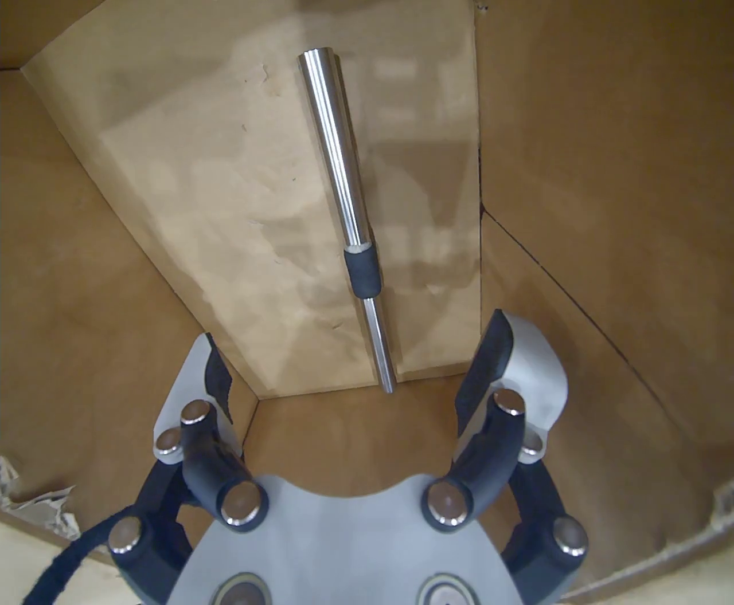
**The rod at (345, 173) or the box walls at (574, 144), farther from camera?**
the rod

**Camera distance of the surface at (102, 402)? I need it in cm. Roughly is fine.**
approximately 15 cm

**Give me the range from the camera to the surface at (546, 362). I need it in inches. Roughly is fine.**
approximately 3 in

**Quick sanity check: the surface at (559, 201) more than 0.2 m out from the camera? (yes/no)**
no

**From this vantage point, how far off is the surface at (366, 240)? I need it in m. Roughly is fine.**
approximately 0.16 m

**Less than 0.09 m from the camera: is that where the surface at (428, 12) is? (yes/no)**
no

